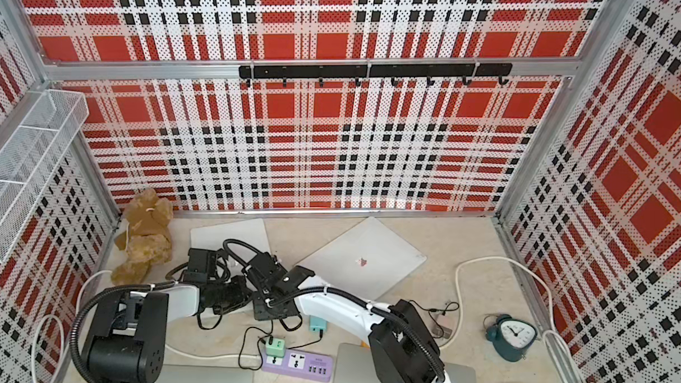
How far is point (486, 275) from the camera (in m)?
1.09
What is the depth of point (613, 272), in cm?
86.1
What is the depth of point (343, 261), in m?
1.13
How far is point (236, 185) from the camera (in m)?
1.22
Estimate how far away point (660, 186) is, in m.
0.74
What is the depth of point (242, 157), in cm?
113.9
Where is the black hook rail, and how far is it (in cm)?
(466, 70), 89.9 cm
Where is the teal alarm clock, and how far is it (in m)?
(510, 337), 0.928 m
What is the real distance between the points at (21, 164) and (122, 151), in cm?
32.4
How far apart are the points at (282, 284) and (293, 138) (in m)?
0.49
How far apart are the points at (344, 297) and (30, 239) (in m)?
0.69
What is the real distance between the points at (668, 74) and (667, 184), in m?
0.19
